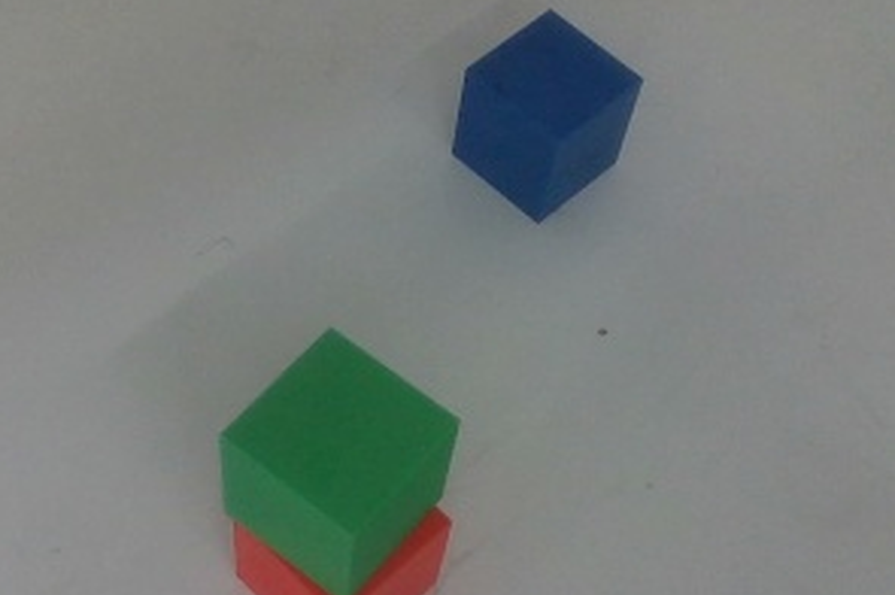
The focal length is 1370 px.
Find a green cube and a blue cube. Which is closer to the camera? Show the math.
Green cube: at (335, 447), depth: about 38.1 cm
Blue cube: at (544, 92), depth: about 55.0 cm
Comparison: 38.1 < 55.0
Closer to the camera: green cube
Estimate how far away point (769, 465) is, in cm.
52.3
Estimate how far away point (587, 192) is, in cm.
59.1
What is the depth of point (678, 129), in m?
0.612
